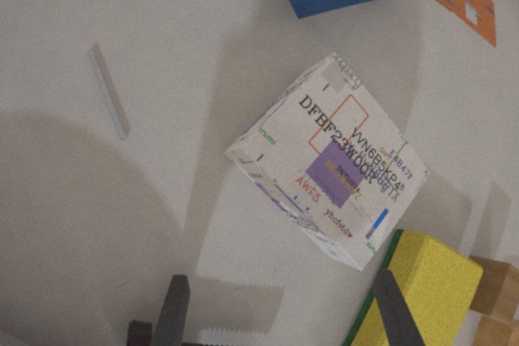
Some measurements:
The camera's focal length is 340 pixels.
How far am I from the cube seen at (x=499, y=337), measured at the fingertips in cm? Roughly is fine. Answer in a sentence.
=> It's 21 cm.
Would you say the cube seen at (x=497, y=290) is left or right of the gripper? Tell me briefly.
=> Should be right.
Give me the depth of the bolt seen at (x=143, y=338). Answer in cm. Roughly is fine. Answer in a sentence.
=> That's 12 cm.
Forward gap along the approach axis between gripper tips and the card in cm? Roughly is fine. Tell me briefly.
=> 16 cm.
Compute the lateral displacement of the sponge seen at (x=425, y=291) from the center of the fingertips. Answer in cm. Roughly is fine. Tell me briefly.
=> About 8 cm to the right.
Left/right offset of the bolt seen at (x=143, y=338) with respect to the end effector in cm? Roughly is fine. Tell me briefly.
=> 6 cm to the left or so.
